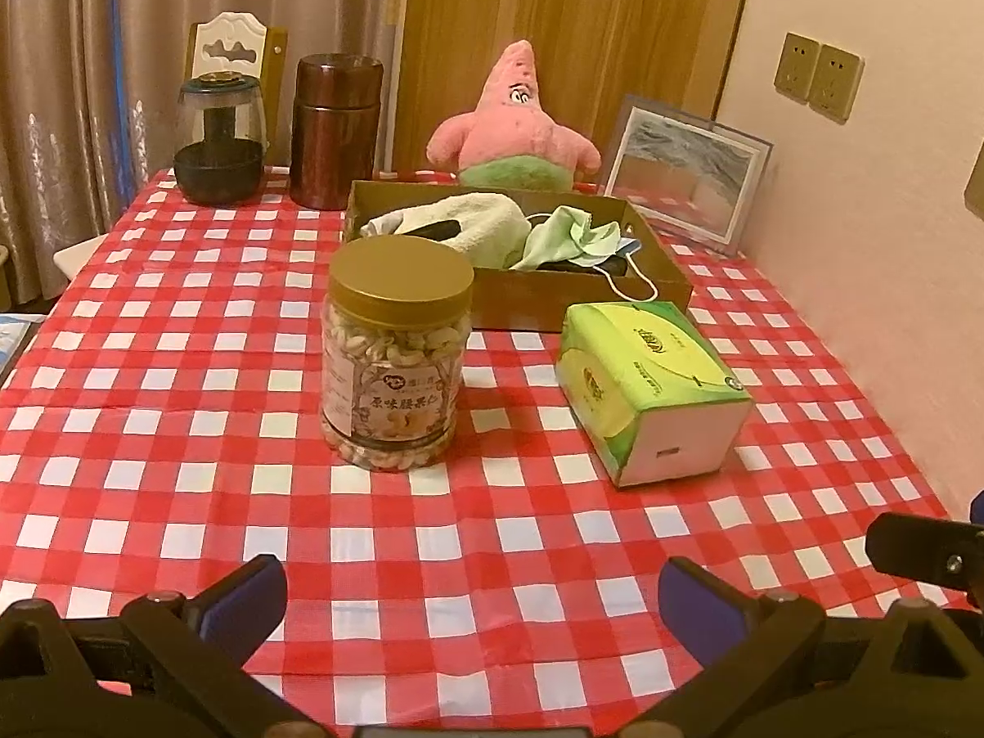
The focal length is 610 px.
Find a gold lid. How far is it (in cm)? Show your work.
Pixel: (391, 281)
Edges: (329, 282), (472, 282)
Span in the image = 472 - 329 = 143 px
Real span ≈ 8.7 cm
Depth = focal length · real span / span in the image = 610 · 8.7 / 143 = 37.1 cm
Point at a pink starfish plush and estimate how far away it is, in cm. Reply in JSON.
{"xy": [500, 145], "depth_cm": 71.4}
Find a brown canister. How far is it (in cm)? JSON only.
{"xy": [336, 93], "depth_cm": 64.8}
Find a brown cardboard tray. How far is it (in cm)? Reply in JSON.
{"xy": [509, 300], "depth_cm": 54.6}
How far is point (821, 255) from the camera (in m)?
0.65
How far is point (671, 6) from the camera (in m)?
0.73
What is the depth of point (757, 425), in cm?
50.9
